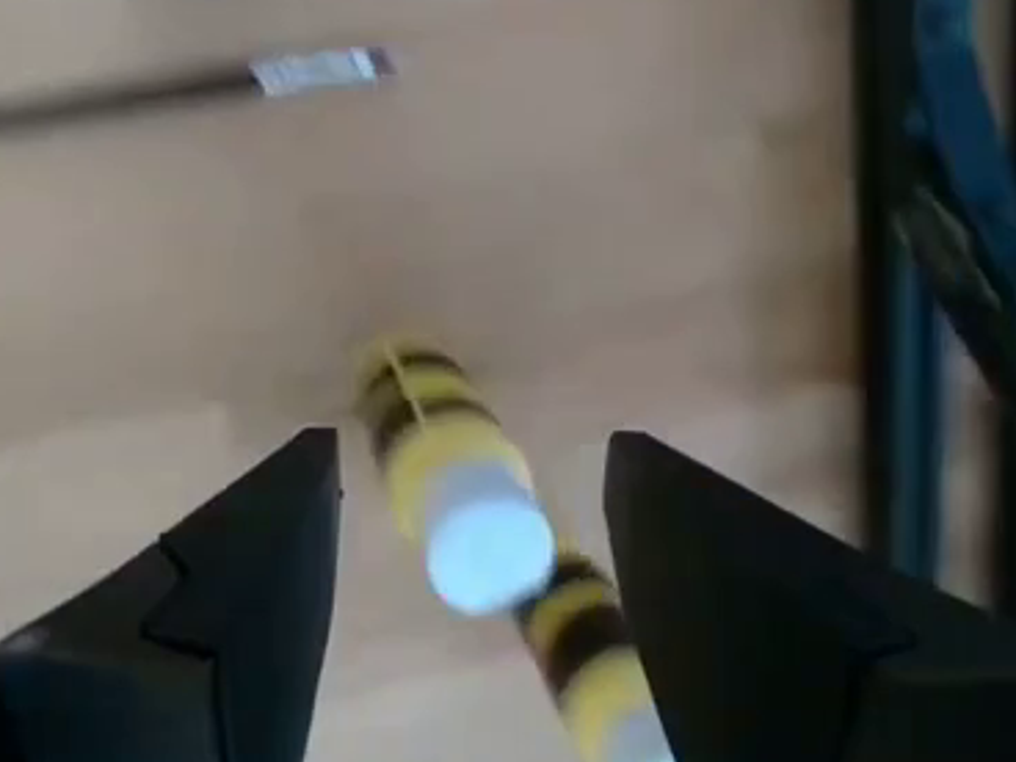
Work out how far the white cap near (487, 528) is from the camera's viewpoint.
(1) 18.6 centimetres
(2) 10.5 centimetres
1
How far should the jaws open to grab the white cap near (487, 528)?
(1) 2.6 centimetres
(2) 1.3 centimetres
(3) 5.4 centimetres
1
